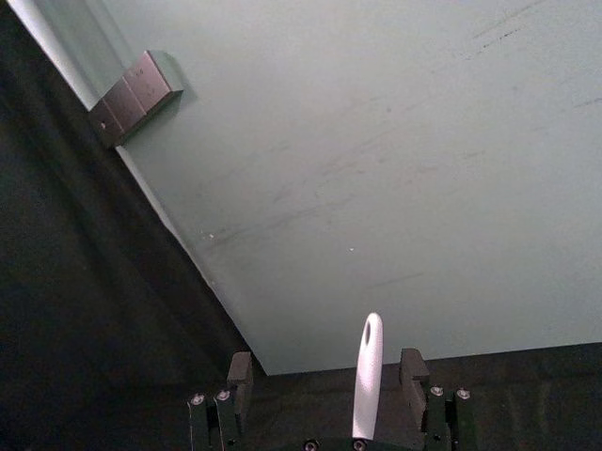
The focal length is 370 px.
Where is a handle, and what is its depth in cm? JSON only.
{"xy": [371, 345], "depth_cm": 17.9}
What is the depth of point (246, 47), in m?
0.663
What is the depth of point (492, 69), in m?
0.526
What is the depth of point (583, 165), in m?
0.528
